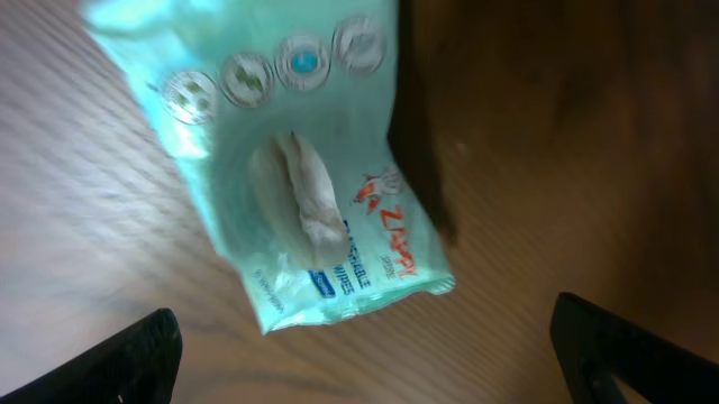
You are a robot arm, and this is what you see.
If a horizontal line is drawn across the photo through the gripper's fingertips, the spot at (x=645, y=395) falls below it.
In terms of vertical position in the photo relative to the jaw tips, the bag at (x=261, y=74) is further up.
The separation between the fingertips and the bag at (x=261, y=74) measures 71 mm.
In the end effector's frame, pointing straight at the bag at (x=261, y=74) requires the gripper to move up.
